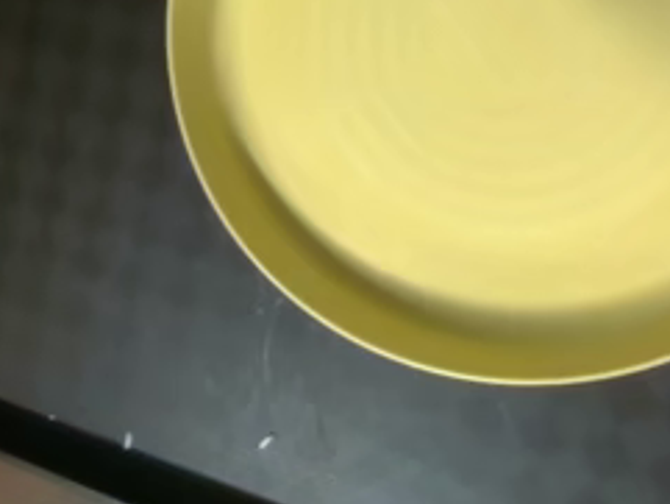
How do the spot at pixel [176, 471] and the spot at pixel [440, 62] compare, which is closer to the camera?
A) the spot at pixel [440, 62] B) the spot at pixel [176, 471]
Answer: A
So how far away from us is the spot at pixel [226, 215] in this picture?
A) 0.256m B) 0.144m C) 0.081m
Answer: A
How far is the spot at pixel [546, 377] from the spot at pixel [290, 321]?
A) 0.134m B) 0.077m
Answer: B
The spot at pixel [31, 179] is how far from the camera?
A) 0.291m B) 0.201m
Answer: A
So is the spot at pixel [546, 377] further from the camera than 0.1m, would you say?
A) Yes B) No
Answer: A
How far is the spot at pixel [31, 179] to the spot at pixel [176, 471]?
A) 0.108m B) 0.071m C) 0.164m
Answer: A
